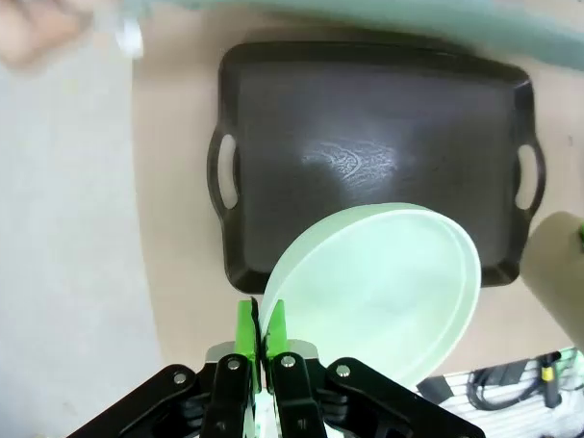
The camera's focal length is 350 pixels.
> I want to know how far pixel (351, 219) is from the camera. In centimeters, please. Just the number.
13.7
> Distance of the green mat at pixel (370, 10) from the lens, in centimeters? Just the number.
36.4
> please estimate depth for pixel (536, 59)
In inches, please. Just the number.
14.5
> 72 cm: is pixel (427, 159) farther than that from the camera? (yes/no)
No
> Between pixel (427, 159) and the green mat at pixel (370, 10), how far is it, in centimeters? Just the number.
19.6
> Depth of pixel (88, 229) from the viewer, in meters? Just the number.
1.038
